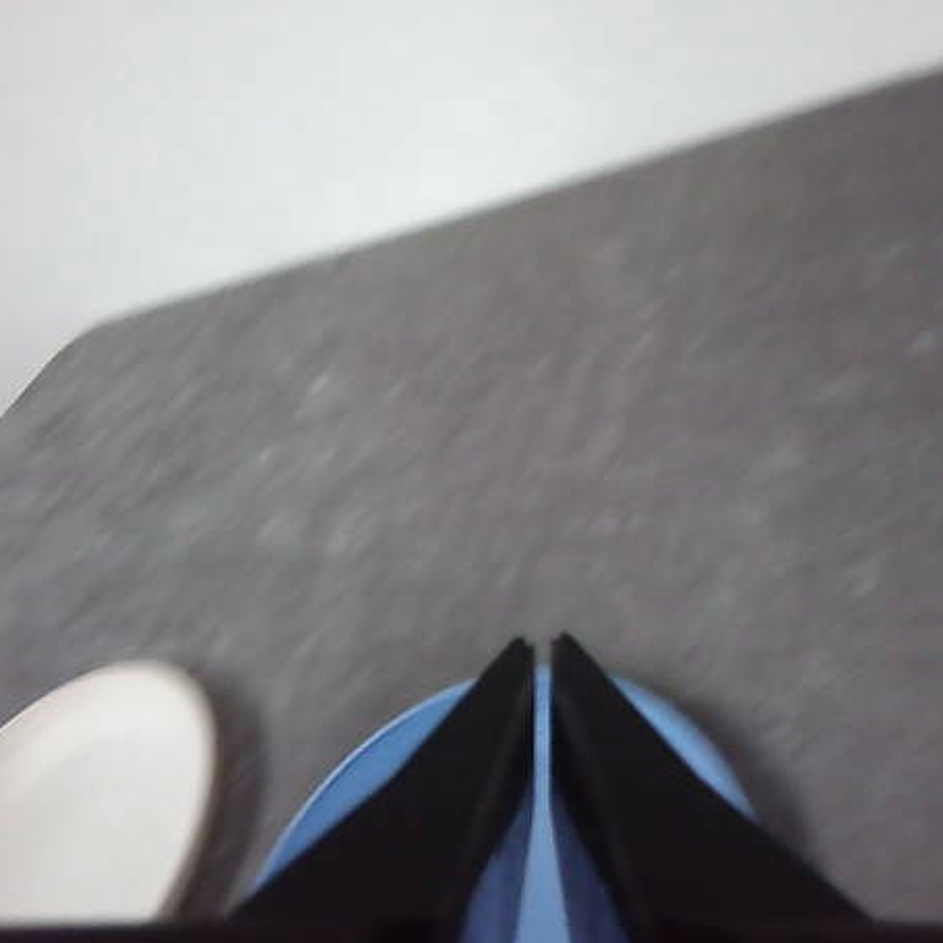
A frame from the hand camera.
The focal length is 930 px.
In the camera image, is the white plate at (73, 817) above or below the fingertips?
below
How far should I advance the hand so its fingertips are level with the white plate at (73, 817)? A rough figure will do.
about 25cm
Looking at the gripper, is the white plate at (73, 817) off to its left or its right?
left
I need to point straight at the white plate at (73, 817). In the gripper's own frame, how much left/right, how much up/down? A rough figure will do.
22cm left, 26cm down
